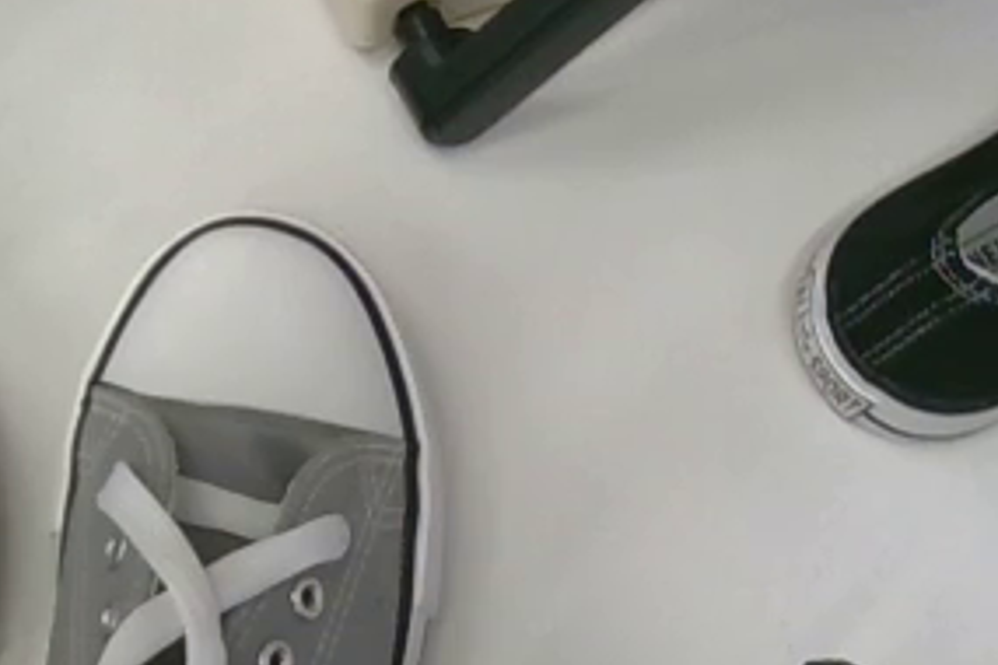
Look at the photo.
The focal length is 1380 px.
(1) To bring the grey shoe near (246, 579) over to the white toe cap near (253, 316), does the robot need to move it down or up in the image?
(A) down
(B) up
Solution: (B)
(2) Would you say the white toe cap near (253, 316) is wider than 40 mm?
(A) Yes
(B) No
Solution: (A)
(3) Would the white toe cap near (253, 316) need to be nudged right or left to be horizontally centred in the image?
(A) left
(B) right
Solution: (B)
